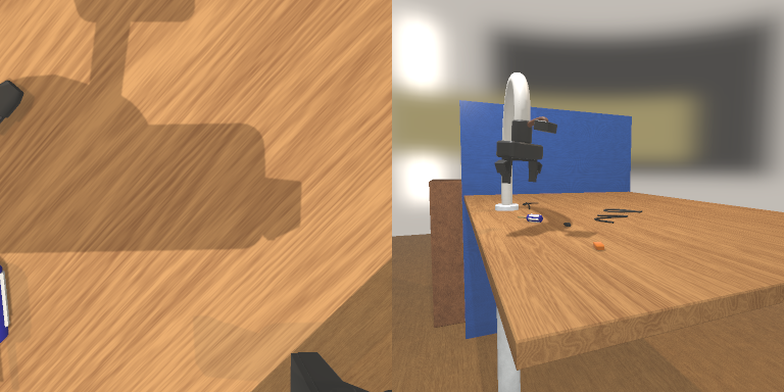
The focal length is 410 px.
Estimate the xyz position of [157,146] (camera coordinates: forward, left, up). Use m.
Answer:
(0.247, 0.023, 0.030)

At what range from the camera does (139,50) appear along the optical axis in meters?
0.237

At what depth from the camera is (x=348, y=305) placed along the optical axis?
123.6 centimetres

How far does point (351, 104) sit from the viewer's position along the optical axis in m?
0.247

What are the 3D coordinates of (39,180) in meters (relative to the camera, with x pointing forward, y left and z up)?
(0.248, 0.095, 0.009)

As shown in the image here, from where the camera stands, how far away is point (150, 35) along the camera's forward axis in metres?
0.236

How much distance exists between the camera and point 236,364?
274 millimetres

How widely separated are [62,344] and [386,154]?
0.777ft

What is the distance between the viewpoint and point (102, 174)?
24.9 centimetres

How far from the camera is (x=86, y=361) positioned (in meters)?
0.269

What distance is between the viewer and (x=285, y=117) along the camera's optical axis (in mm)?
247

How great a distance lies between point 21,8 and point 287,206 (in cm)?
19.4

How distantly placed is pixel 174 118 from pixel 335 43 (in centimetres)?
10.2

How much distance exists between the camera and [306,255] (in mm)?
263

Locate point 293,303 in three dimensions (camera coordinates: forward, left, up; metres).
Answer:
(0.268, -0.063, -0.070)

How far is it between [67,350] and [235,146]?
0.171 meters
